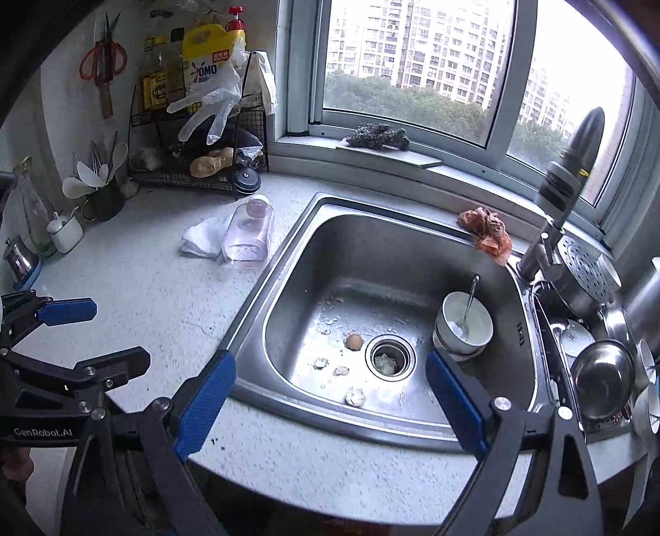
steel sink position in the image:
<289, 255>
pixel of the drain:
<390, 357>
pixel of the folded white cloth:
<202, 240>
